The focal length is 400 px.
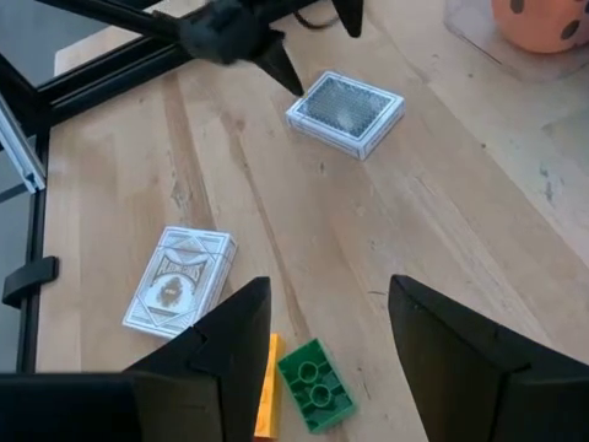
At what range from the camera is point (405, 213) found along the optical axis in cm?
31.3

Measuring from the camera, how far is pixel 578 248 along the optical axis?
0.265 meters

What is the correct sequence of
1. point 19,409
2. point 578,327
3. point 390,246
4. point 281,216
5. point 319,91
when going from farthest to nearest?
point 319,91 → point 281,216 → point 390,246 → point 578,327 → point 19,409

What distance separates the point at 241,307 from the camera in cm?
8.2

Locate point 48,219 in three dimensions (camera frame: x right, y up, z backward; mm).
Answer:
(-264, 2, -418)

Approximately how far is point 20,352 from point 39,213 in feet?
0.518

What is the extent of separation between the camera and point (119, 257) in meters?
0.365

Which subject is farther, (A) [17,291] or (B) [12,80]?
(B) [12,80]

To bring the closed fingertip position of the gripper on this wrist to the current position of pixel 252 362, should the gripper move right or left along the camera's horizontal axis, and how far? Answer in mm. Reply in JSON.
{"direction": "left", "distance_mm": 18}

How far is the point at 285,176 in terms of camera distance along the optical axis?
1.197 feet

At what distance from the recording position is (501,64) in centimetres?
36.3

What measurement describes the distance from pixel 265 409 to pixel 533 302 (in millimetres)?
185

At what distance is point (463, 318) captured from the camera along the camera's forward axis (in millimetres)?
76

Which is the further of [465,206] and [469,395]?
[465,206]

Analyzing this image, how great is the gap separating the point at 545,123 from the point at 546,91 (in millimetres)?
36

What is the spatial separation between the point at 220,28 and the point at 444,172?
0.663 ft

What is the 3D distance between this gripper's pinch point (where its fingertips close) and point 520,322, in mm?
201

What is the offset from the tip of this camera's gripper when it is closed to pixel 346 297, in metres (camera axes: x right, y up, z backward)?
(0.029, -0.037, -0.181)

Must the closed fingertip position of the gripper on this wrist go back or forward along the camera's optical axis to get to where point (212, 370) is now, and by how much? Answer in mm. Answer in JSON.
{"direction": "back", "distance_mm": 51}

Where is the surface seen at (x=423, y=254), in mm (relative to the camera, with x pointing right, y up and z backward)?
(95, -25, -291)

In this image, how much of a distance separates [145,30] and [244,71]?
0.126m

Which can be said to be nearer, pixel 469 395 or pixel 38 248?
pixel 469 395

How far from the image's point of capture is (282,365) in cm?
25.5

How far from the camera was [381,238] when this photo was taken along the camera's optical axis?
0.308m

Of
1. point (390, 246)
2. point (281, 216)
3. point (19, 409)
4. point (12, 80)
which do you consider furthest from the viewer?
point (12, 80)

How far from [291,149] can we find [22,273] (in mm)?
285

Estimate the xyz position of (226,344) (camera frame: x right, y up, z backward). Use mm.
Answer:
(-11, -21, -66)
